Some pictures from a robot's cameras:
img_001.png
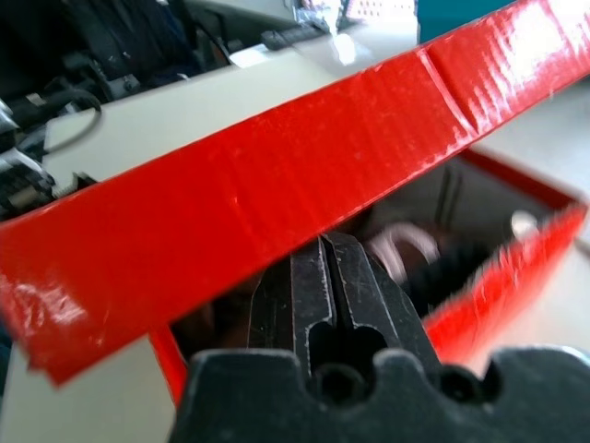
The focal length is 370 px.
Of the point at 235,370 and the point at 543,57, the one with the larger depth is the point at 543,57.
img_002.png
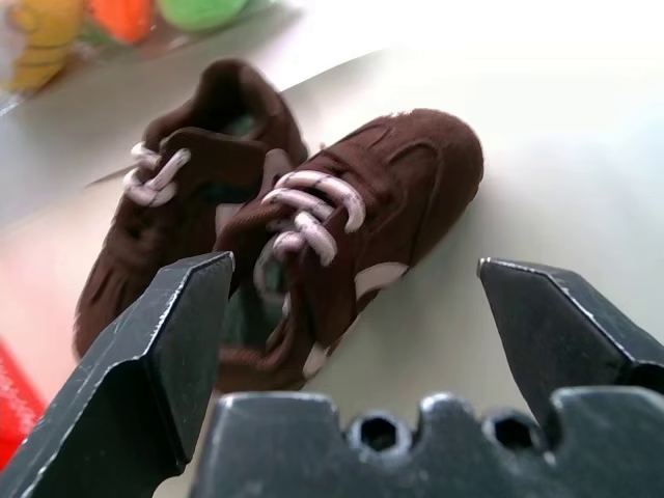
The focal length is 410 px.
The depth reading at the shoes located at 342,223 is 5.5 in.
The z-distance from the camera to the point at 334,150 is 6.3 in.
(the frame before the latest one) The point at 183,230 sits 2.7 in from the camera.
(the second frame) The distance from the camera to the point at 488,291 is 4.0 in.
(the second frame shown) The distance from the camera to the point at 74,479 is 2.0 in.
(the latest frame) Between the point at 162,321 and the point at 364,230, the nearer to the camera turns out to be the point at 162,321.
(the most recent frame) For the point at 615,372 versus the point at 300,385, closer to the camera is the point at 615,372.
